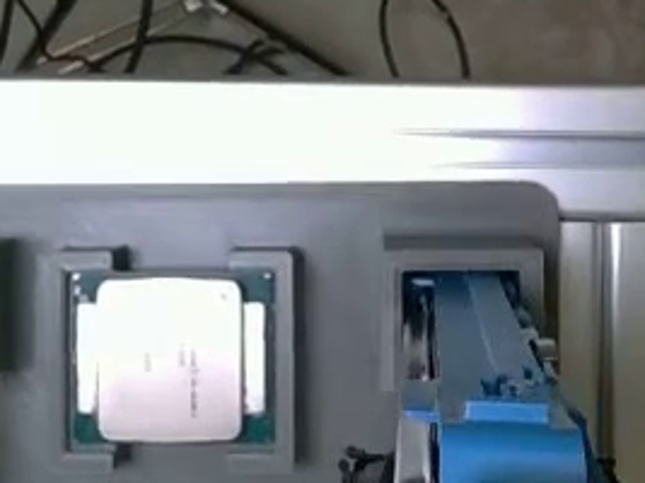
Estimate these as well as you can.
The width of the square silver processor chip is 43 mm.
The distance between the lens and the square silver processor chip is 244 mm.
